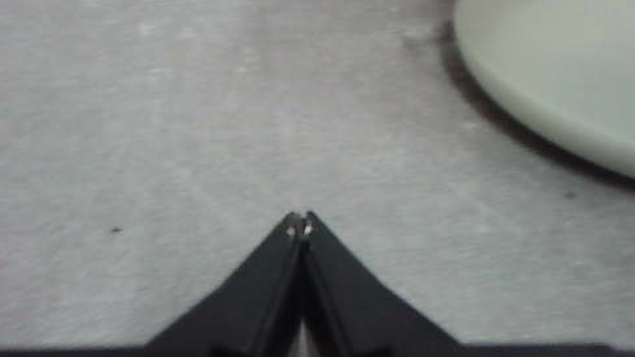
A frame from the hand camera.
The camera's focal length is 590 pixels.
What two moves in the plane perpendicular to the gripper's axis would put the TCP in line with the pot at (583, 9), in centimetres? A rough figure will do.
right 12, then up 2
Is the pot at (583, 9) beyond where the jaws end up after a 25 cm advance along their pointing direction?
nope
